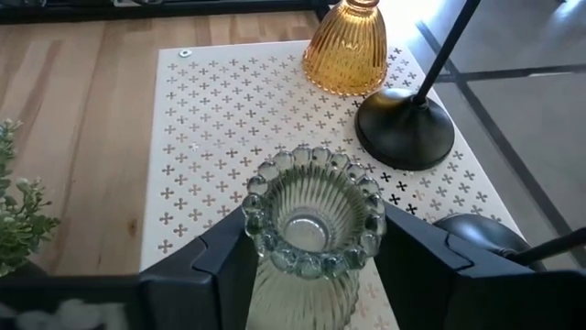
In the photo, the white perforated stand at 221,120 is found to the left of the gripper.
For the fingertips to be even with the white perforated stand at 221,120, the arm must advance 0.110 meters.
